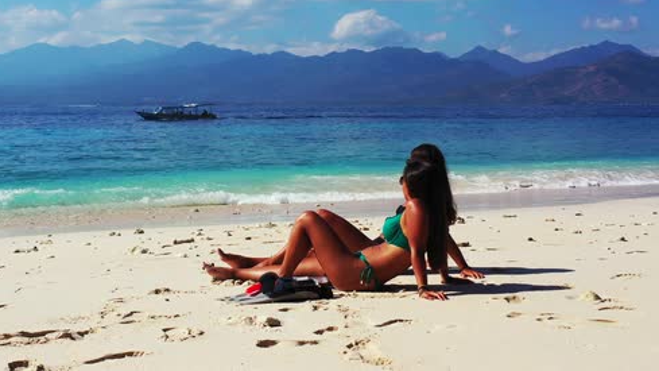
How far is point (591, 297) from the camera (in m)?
5.258
